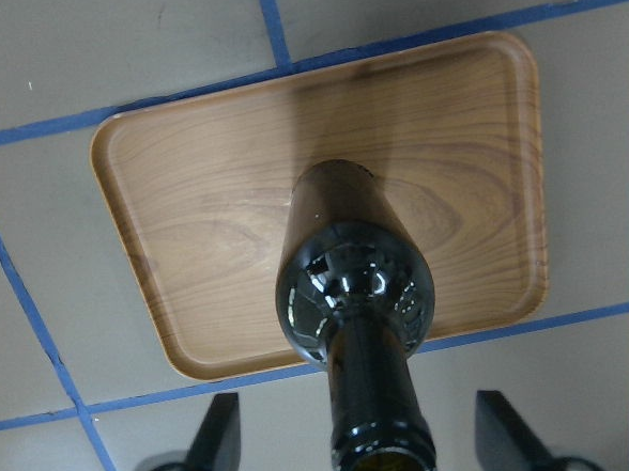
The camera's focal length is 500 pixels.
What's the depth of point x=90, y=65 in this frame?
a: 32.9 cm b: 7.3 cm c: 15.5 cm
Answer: a
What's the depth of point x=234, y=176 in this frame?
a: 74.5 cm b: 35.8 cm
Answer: b
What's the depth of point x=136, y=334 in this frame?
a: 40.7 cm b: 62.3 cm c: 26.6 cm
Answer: a
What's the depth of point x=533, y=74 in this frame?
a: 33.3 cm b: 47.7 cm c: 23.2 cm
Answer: a
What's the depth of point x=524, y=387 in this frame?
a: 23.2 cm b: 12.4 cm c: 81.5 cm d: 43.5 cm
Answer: d
